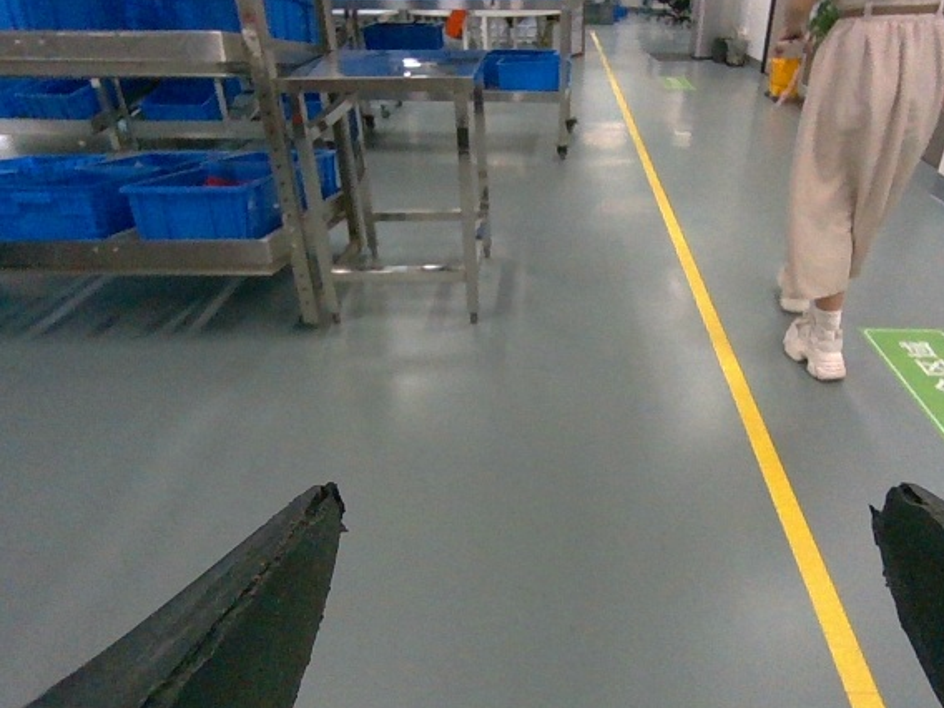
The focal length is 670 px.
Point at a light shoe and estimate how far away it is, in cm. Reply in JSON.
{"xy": [810, 343], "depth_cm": 198.1}
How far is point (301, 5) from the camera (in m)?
2.254
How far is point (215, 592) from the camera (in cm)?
7.4
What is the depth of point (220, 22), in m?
2.042
